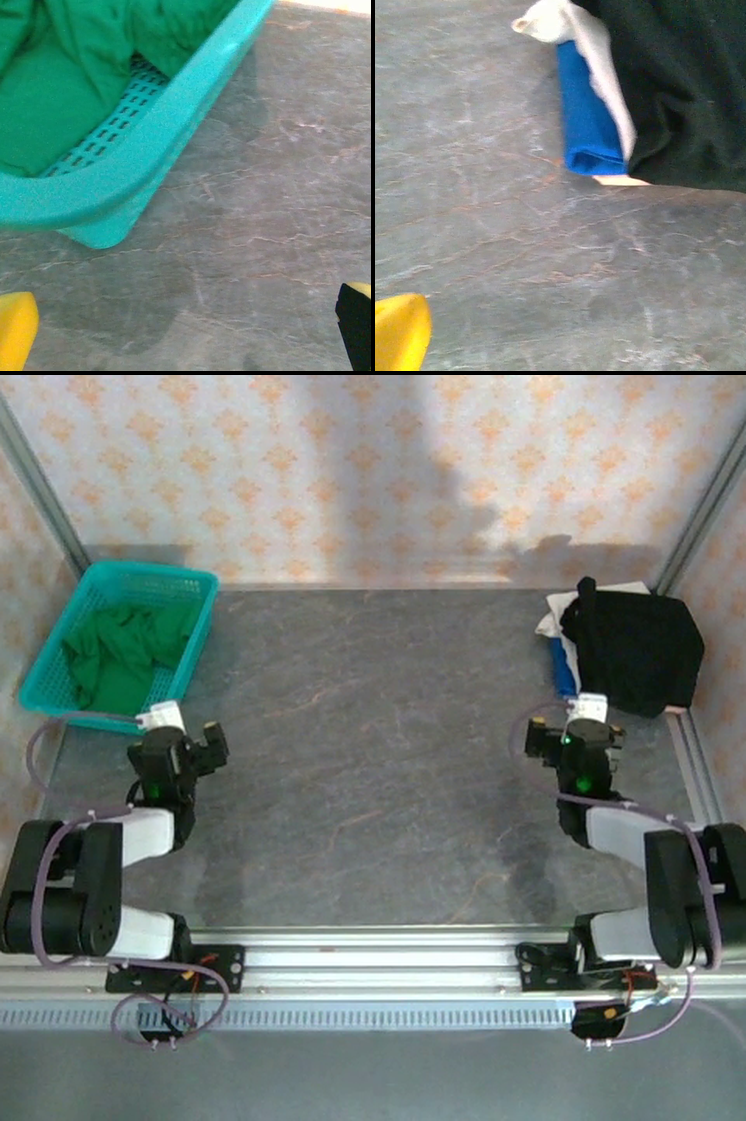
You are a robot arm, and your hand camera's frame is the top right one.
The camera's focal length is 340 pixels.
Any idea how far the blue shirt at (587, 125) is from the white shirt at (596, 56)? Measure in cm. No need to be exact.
5
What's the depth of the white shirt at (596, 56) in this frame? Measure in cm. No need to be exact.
22
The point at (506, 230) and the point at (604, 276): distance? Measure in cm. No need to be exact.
6
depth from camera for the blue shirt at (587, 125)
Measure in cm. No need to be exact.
20
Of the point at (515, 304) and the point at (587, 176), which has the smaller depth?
point at (515, 304)
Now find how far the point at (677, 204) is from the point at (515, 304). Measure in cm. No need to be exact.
12
